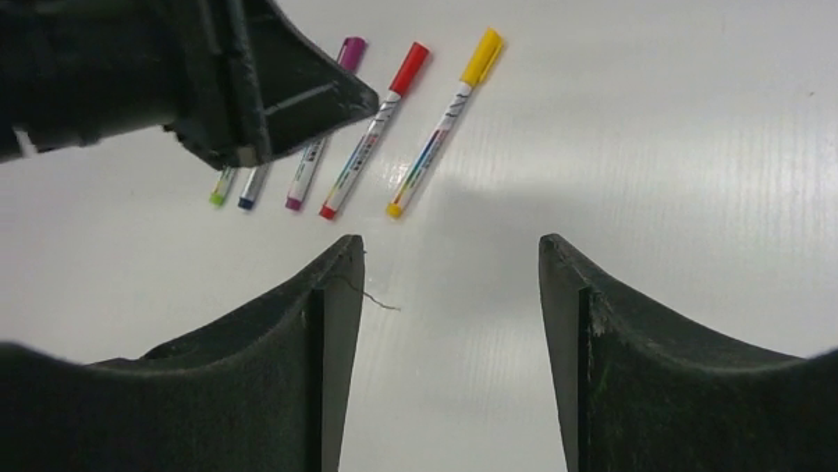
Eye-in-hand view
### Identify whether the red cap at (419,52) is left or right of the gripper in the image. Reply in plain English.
left

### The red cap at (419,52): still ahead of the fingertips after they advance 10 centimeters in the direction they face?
yes

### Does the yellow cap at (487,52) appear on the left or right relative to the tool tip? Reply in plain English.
For the yellow cap at (487,52), it's right.

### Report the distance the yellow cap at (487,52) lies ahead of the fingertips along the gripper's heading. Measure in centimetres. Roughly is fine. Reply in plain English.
Approximately 21 centimeters.

